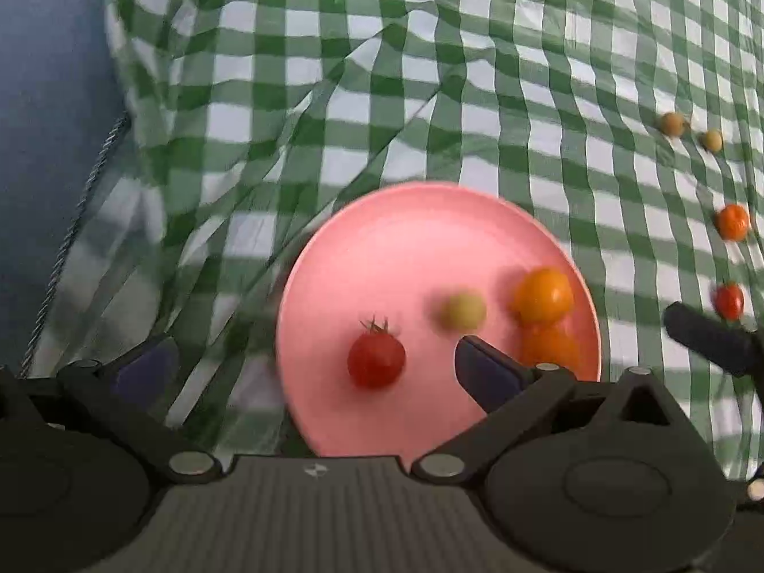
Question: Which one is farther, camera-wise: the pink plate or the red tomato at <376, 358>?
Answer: pink plate

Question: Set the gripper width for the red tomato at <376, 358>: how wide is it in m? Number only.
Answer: 0.031

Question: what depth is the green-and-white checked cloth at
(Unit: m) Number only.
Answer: 0.361

